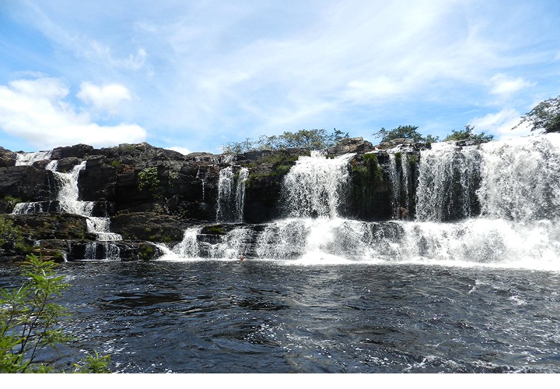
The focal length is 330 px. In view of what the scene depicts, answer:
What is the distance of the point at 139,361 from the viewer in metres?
5.59

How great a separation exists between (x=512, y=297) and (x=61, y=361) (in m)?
10.8

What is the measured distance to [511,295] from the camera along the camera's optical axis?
9.47 metres

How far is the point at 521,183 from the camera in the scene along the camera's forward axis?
20438 millimetres

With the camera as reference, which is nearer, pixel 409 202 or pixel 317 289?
pixel 317 289

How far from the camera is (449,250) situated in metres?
18.3

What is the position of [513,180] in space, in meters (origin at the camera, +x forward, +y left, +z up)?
(20.73, -14.62, 0.90)

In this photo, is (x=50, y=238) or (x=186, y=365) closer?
(x=186, y=365)

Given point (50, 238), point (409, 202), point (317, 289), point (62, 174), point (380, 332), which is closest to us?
point (380, 332)

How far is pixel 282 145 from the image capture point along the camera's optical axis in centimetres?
5156

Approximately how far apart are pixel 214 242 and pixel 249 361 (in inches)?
619

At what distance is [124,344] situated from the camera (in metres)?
6.34

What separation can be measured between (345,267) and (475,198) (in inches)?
480

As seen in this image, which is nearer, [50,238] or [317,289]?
[317,289]

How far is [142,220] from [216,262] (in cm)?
851

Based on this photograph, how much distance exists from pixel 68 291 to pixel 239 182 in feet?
55.9

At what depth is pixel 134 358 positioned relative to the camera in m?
5.68

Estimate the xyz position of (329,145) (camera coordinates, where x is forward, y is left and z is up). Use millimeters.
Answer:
(51031, -7618, 7474)

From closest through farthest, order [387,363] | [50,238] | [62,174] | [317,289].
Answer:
1. [387,363]
2. [317,289]
3. [50,238]
4. [62,174]

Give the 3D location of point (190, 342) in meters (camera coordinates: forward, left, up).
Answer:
(6.38, 1.73, -2.84)

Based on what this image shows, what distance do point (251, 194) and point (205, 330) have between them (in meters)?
19.6

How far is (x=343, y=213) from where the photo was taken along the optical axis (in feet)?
82.1

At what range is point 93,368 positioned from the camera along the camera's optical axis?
333cm
